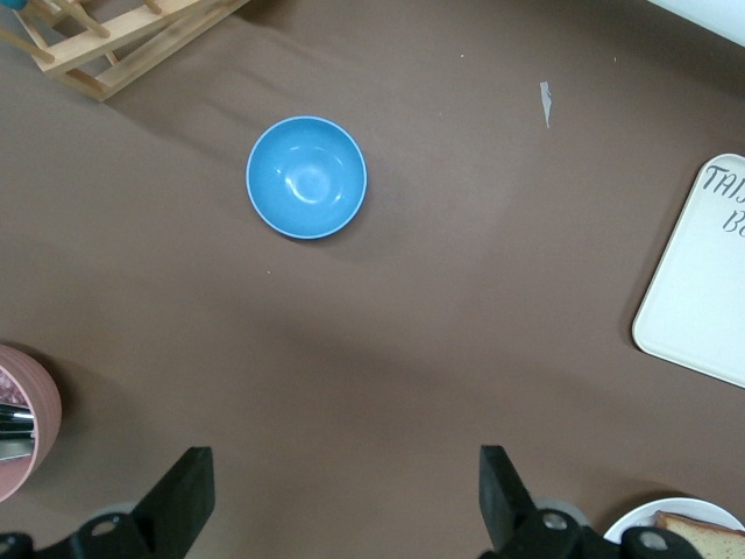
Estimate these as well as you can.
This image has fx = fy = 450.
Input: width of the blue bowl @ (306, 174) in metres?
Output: 0.134 m.
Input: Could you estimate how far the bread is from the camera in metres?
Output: 0.564 m.
